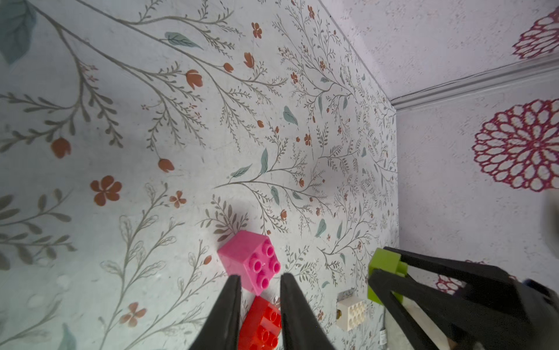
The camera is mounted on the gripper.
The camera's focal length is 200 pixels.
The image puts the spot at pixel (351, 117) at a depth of 39.0 centimetres.
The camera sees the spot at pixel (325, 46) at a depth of 32.9 centimetres.
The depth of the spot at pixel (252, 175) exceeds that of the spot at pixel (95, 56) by 8.6 centimetres.
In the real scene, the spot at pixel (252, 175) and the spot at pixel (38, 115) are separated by 15.0 centimetres, point to point.
